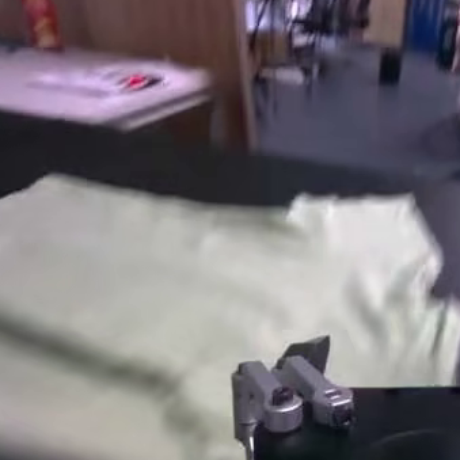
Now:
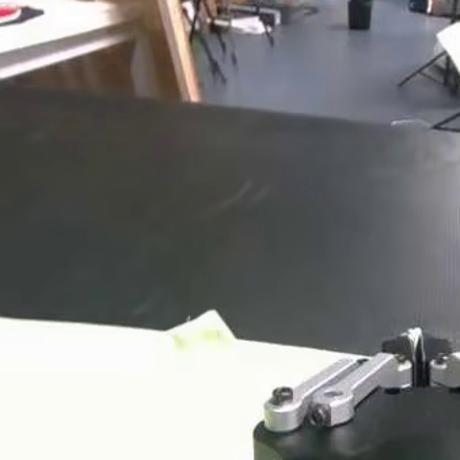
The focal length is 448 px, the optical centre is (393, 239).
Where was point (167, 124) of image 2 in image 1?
[264, 171]
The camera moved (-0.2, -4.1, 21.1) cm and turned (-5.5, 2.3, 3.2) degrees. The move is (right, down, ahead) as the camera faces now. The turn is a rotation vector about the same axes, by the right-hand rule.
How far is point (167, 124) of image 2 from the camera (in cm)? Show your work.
In image 1: (264, 171)
Lens distortion: small
Corrected for the turn = (264, 171) rotated by (5.5, -2.3, -3.2) degrees = (237, 133)
Disparity in x = 237 − 167 = 70 px
Pixels from centre = 237 − 393 = -156 px
Depth = (focal length × move right − pixels from centre × move ahead) / disparity = (448 × (-0.2) − (-156) × 21.1) / 70 = (-89.6 − (-3291.6)) / 70 = 3202 / 70 = 45.7 cm
